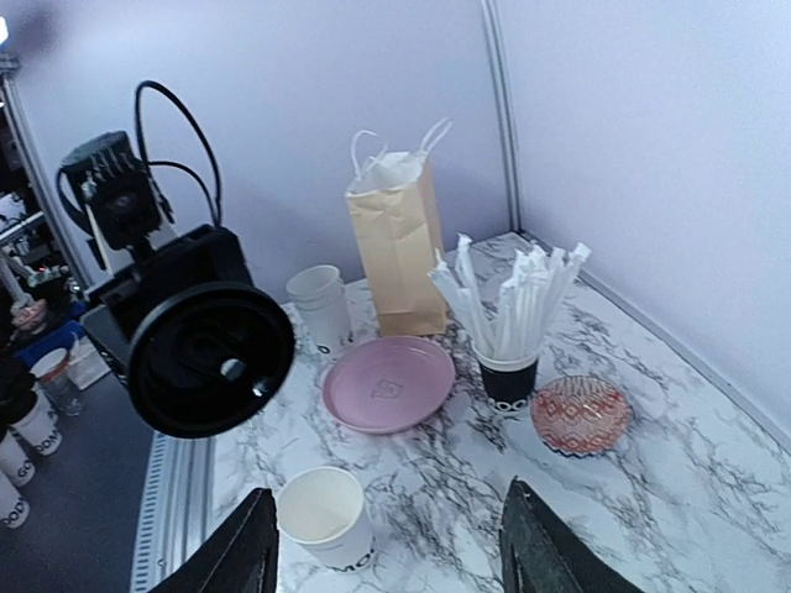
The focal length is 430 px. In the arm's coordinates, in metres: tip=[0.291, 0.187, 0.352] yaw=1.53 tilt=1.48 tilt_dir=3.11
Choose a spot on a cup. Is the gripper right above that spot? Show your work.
Cup: at (323, 513)
Where the gripper would land: below the picture
Error right in the picture ~ -0.108 m
Error up in the picture ~ 0.155 m
Picture right, in the arm's axes = (cos(yaw), sin(yaw)) = (cos(1.53), sin(1.53)) = (0.041, 0.999)
Picture up, in the arm's axes = (-sin(yaw), cos(yaw)) = (-0.999, 0.041)
Move = error right * picture right + error up * picture up = -0.108 * (0.041, 0.999) + 0.155 * (-0.999, 0.041) = (-0.159, -0.102) m
Goal = tip + move = (0.291, 0.187) + (-0.159, -0.102) = (0.132, 0.085) m
Length of the move = sqrt((-0.159)**2 + (-0.102)**2) = 0.189 m
Lined up (within 0.02 m)? 0.189 >= 0.02, so no
